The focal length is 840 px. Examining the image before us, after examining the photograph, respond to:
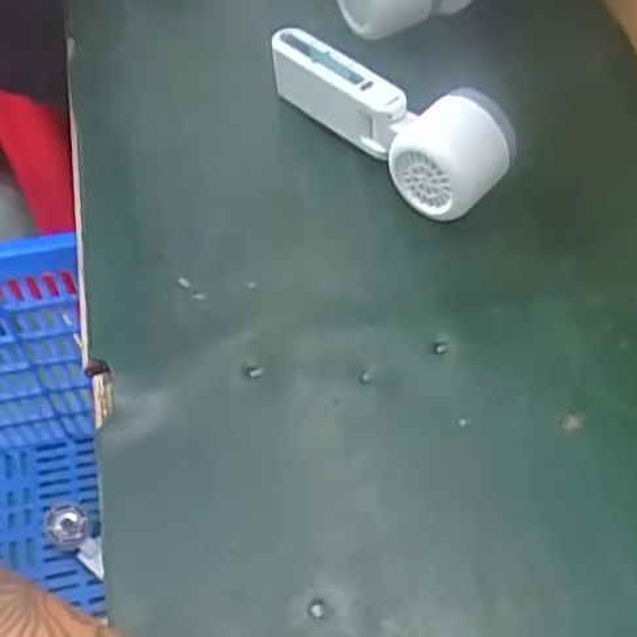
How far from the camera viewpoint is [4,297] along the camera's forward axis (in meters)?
0.965

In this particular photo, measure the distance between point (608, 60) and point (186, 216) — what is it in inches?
11.71

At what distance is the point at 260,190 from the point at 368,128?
7.7cm

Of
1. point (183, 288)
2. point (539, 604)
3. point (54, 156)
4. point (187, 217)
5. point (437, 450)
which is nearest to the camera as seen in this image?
point (539, 604)

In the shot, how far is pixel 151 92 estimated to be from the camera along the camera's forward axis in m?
0.585

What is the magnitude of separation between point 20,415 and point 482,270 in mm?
860

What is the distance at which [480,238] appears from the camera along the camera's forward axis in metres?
0.498

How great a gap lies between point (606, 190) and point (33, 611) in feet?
1.293

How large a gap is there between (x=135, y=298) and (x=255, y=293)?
0.070 m

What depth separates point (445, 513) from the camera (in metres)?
0.413

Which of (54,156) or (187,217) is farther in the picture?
(54,156)

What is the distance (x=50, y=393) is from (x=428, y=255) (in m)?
0.789

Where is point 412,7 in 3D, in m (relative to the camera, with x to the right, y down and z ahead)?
(0.065, -0.211, 0.595)

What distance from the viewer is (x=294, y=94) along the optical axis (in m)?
0.554

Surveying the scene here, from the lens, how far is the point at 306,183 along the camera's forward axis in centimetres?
53.3

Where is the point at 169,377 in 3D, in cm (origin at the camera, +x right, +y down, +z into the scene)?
(-7.9, 3.2, 45.1)

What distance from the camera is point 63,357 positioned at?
1078 mm

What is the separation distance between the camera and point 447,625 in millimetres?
377

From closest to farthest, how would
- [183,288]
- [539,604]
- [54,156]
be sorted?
[539,604] < [183,288] < [54,156]

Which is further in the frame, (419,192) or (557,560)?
(419,192)

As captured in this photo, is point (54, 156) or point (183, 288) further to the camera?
point (54, 156)

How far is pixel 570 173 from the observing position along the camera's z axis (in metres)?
0.521

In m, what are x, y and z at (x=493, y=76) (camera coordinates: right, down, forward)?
(0.127, -0.173, 0.618)
